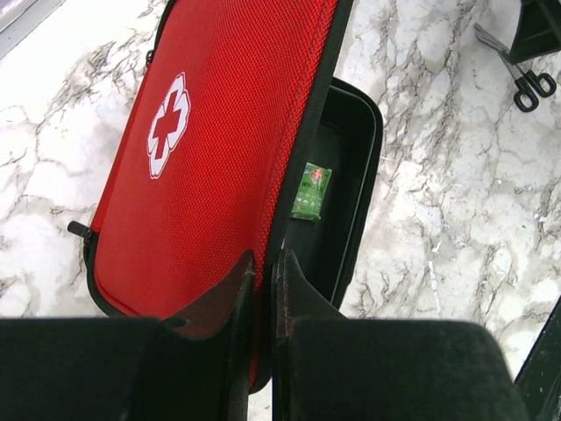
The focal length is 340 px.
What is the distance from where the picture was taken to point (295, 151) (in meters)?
0.137

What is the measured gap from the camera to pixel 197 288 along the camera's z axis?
0.532 feet

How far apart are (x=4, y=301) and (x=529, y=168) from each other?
0.644 m

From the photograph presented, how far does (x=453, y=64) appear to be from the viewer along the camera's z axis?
0.461 m

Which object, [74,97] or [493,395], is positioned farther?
[74,97]

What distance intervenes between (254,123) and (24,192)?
33.0 centimetres

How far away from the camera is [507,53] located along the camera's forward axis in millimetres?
476

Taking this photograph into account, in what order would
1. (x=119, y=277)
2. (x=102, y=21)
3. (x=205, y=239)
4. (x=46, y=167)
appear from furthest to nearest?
(x=102, y=21) → (x=46, y=167) → (x=119, y=277) → (x=205, y=239)

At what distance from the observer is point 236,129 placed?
16.2 cm

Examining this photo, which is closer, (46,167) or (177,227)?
(177,227)

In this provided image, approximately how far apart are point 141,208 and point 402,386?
0.211m

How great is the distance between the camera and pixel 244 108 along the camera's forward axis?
161 mm

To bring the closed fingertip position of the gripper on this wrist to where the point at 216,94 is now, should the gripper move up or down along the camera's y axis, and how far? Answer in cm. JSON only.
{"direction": "up", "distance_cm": 7.9}

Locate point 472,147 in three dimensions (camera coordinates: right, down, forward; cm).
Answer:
(24.9, -8.9, 45.0)

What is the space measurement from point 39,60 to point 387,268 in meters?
0.463

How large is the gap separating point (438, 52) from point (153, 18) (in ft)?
1.208

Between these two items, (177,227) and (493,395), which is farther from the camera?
(177,227)

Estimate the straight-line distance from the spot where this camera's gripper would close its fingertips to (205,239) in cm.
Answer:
3.4

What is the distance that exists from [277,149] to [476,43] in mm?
475

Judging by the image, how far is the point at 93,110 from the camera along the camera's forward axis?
0.380m

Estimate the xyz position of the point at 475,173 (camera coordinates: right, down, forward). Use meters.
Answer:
(0.251, -0.055, 0.446)

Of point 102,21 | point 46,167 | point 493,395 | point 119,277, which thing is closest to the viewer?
point 493,395

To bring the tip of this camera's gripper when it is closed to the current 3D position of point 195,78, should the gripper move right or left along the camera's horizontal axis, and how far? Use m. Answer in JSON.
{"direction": "left", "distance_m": 0.042}

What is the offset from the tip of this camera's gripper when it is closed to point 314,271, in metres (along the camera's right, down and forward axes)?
(0.040, 0.041, 0.218)

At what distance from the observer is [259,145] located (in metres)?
0.154

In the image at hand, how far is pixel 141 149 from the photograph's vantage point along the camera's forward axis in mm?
235

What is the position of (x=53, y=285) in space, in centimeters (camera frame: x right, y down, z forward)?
(-23.9, 7.3, 35.2)
